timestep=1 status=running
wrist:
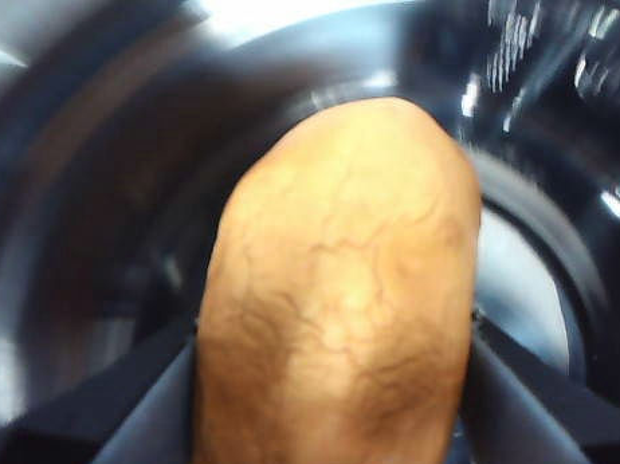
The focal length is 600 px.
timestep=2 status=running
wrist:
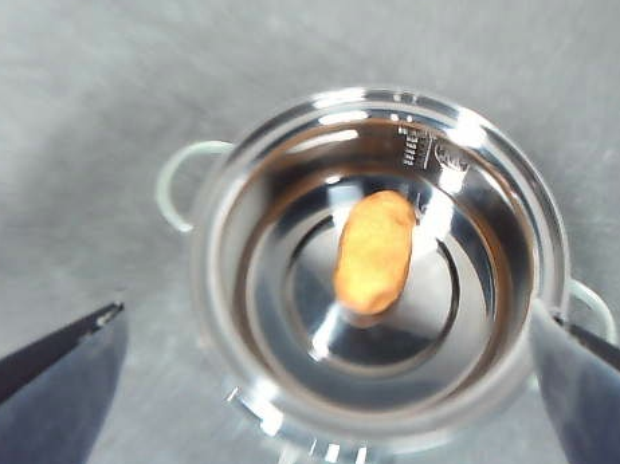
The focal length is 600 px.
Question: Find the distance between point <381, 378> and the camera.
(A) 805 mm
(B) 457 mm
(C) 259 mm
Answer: B

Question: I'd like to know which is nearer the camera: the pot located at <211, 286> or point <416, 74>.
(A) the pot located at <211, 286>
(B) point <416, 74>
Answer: A

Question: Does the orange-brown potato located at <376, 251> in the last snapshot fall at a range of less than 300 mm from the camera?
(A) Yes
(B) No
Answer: B

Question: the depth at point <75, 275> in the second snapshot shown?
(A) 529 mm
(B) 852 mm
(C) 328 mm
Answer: A

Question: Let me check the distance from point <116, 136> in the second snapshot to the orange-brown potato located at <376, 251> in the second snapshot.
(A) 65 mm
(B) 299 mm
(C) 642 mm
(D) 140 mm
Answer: B

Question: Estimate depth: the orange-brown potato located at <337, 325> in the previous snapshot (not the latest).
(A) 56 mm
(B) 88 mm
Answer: B

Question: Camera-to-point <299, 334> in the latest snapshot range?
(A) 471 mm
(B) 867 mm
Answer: A

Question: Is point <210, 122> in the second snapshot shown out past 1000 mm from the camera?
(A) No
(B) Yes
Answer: A

